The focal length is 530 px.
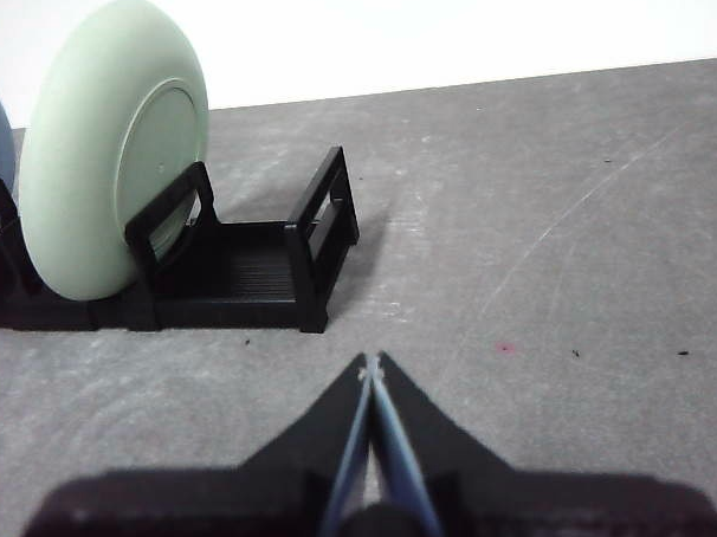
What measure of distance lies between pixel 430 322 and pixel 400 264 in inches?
2.80

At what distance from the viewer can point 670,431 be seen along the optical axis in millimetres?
240

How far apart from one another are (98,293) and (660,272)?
0.357 meters

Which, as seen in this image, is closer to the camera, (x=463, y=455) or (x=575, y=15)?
(x=463, y=455)

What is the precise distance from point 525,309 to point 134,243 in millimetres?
246

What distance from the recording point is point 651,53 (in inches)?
26.71

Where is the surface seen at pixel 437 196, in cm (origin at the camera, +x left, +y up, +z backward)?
(-7.0, 6.3, -46.9)

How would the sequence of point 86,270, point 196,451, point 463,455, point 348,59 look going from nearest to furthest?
1. point 463,455
2. point 196,451
3. point 86,270
4. point 348,59

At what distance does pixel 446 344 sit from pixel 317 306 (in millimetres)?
83

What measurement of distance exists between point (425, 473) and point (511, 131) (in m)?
0.541

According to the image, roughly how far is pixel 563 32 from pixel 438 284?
500 mm

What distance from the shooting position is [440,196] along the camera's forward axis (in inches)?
18.41

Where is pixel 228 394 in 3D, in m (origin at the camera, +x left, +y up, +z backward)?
(0.074, -0.072, -0.307)

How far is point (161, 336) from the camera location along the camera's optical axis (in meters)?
0.364

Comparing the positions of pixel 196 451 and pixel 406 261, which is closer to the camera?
pixel 196 451

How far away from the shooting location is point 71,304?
14.70 inches

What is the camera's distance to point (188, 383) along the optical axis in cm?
31.9

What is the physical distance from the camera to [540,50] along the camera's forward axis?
702 mm

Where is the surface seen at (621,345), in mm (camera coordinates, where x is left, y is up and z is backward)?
(-143, -42, -288)

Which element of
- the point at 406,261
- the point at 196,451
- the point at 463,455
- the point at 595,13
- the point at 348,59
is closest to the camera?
the point at 463,455

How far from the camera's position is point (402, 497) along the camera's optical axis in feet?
0.295

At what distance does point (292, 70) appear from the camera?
0.778 m

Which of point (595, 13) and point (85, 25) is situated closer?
point (85, 25)
